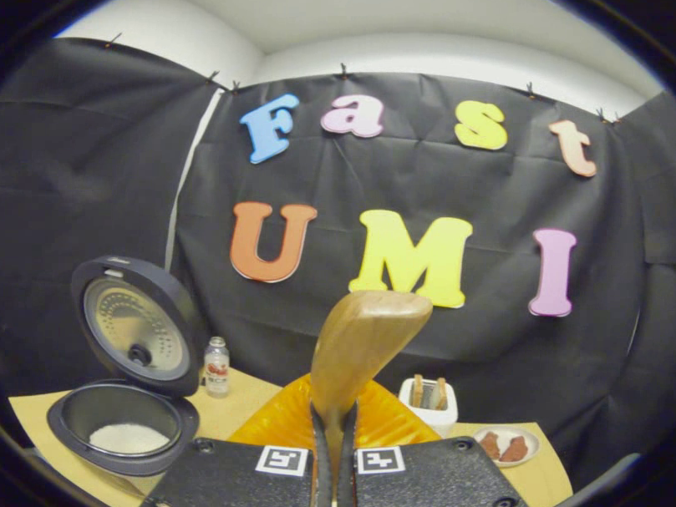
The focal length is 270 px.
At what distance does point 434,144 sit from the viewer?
2.785 ft

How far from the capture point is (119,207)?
721 millimetres

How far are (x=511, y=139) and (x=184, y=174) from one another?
55.07 inches

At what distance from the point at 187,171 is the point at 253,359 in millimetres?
971

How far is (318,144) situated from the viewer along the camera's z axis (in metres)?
0.95

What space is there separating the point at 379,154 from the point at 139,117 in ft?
3.43

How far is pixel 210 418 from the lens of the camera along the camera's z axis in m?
0.48

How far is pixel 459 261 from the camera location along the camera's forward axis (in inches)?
30.14

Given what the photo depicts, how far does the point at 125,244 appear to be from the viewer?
73.2 centimetres

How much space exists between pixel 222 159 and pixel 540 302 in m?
1.36

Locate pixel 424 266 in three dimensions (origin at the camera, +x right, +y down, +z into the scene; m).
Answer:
(0.268, 0.045, 0.793)

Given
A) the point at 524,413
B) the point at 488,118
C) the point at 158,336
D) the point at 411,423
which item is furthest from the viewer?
the point at 488,118

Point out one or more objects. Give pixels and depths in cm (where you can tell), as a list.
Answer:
- rice cooker (125, 417)
- chopstick holder (430, 401): 47.9 cm
- wooden spoon (359, 355): 8.8 cm

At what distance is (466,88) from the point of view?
856 mm

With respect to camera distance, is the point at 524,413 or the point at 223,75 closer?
the point at 524,413

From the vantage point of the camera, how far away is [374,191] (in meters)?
0.88

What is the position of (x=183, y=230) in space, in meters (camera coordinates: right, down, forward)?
(-0.640, -0.119, 0.977)

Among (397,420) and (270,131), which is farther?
(270,131)
